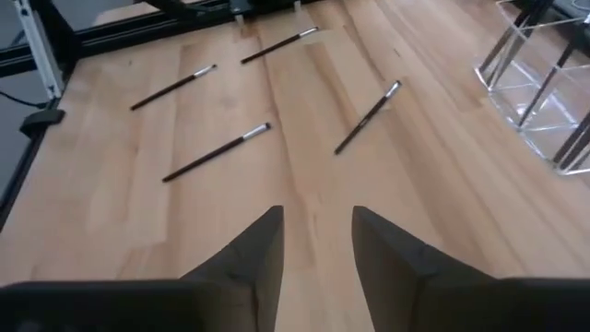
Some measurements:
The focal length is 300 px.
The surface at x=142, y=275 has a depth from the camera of 11.0 inches.
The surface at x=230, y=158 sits 13.8 inches from the camera.
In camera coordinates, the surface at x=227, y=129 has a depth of 14.9 inches.
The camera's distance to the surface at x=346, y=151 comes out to 13.1 inches.
